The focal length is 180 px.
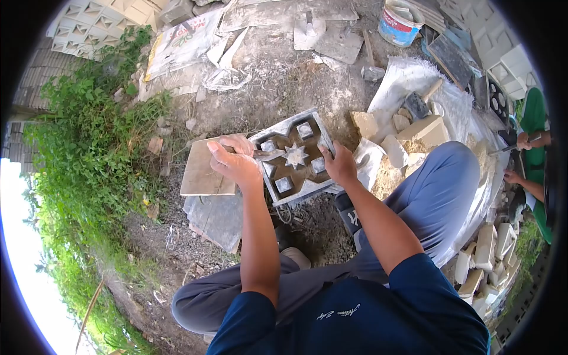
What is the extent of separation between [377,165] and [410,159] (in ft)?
0.481

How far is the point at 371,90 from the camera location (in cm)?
56.9

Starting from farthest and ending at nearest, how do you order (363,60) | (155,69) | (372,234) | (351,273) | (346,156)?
(155,69), (363,60), (346,156), (351,273), (372,234)

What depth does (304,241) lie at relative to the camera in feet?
2.216

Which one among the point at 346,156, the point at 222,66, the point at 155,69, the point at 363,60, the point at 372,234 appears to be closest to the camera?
the point at 372,234

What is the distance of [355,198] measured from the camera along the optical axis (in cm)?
41.7

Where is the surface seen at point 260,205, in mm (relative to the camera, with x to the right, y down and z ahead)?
(-36, 41, 345)

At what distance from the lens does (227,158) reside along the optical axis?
0.865ft

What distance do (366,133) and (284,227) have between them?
18.26 inches

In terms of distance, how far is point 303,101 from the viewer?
63.7 cm

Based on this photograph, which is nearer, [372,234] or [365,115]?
[372,234]

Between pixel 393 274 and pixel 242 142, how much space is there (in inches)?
13.85

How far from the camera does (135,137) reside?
28.42 inches

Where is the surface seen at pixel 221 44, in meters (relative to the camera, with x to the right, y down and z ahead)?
(-0.283, -0.666, 0.652)

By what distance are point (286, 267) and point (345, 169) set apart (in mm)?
350

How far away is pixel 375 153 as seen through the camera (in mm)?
539

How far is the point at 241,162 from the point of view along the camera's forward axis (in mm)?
284

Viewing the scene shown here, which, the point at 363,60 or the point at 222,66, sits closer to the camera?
the point at 363,60

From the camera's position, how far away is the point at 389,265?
0.265 metres

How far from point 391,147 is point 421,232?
34.1 centimetres

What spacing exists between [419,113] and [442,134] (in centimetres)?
11.8

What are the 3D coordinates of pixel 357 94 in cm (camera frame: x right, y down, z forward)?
(29.4, -34.0, 58.7)

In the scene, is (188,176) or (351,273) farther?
(188,176)
